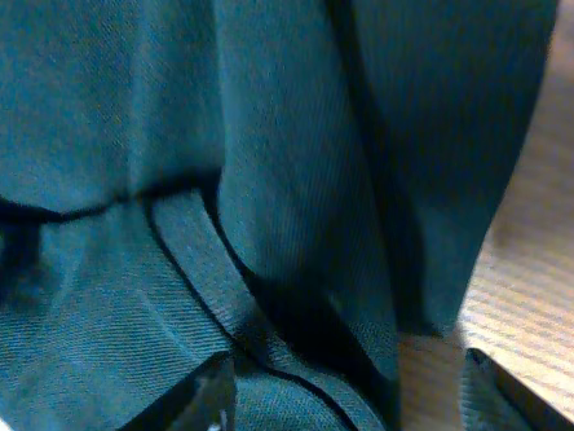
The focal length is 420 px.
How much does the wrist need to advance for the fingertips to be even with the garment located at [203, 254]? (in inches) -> 1.1
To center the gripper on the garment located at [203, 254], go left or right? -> left
